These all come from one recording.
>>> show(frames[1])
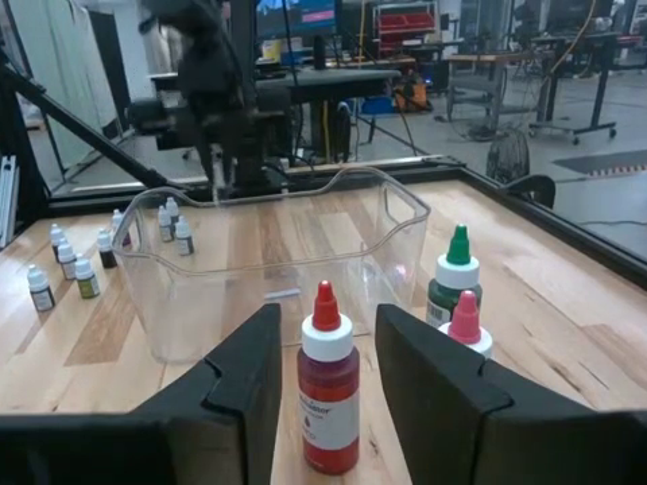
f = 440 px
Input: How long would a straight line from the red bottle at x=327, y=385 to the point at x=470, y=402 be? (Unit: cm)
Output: Estimated: 18 centimetres.
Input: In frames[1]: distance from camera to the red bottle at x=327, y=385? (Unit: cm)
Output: About 23 centimetres.
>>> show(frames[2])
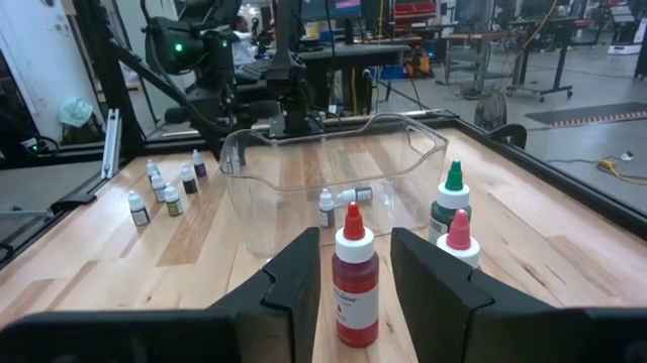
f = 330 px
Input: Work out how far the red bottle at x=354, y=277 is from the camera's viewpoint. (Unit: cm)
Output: Around 23 centimetres.
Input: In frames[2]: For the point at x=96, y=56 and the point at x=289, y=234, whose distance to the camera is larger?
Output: The point at x=96, y=56 is further.
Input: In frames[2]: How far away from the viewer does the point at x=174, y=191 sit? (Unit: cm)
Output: I'd say 47 centimetres.
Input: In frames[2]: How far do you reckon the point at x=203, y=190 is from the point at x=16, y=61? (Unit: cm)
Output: They're about 312 centimetres apart.
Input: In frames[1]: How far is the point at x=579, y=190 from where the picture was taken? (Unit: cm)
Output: The depth is 281 centimetres.
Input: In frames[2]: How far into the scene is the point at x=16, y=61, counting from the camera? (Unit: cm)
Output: Looks like 253 centimetres.
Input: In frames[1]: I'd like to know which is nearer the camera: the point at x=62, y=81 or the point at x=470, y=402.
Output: The point at x=470, y=402, by the look of it.
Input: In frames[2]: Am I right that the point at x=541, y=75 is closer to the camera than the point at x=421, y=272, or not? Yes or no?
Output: No.
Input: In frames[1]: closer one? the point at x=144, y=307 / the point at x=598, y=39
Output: The point at x=144, y=307, it seems.
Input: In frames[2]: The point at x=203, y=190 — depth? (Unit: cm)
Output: It's roughly 54 centimetres from the lens.
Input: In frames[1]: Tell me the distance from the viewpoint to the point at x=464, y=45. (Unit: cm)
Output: I'd estimate 331 centimetres.
